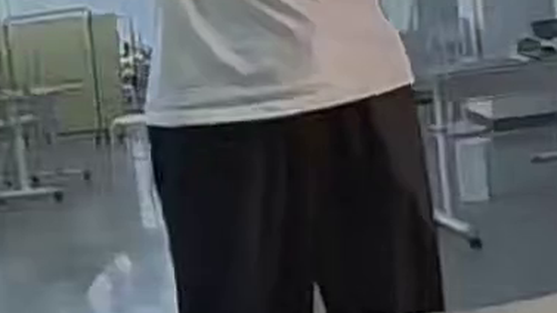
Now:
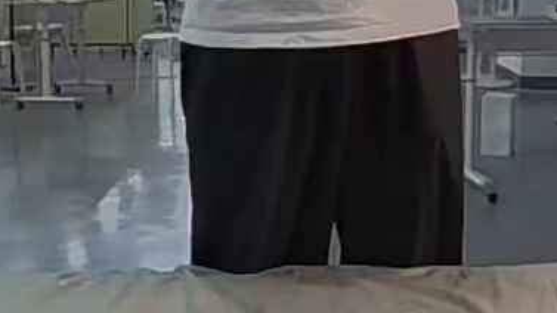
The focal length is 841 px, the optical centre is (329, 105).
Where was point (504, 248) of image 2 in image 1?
[489, 290]
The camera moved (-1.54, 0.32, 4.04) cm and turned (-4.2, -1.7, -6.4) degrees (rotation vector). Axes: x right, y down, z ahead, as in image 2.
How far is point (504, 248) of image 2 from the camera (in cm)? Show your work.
Same point in image 1: (489, 290)
Lens distortion: too large to triangulate
Depth: about 278.1 cm
